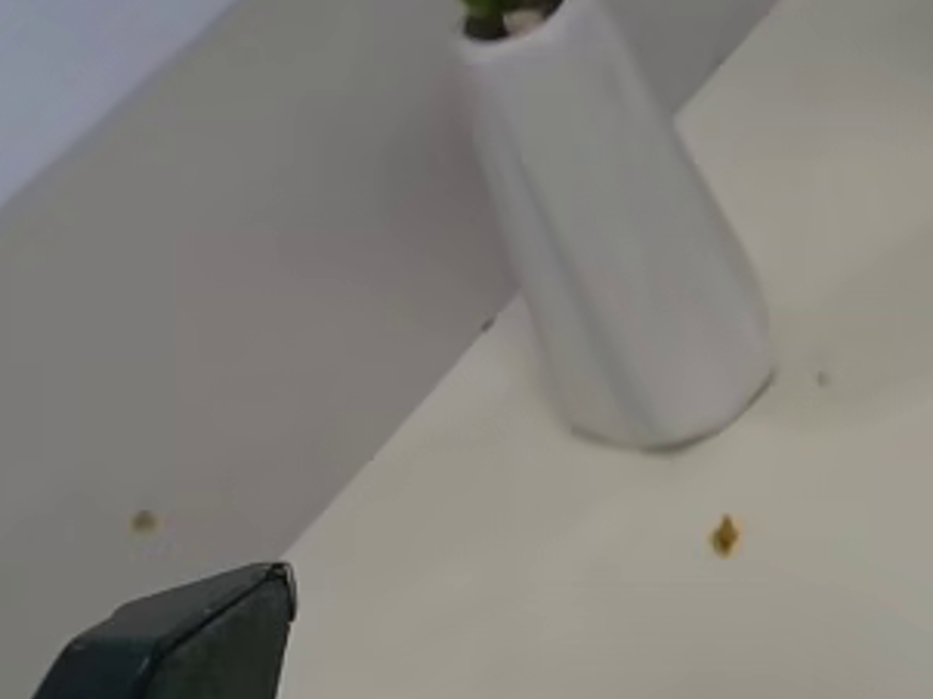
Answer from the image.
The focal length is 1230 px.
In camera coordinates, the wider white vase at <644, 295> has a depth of 14.2 inches.
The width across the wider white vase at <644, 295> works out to 2.3 inches.
